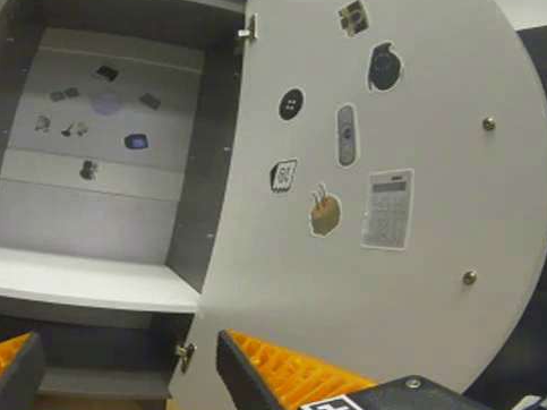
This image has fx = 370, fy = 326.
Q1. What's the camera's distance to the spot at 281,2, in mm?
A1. 403 mm.

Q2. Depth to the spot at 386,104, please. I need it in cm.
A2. 24.3 cm.

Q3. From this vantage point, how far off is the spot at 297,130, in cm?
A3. 34.8 cm.

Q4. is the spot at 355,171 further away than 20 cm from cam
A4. Yep.

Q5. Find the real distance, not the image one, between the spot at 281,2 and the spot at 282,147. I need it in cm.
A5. 22.6 cm.

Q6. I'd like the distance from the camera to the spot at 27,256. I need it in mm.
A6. 557 mm.

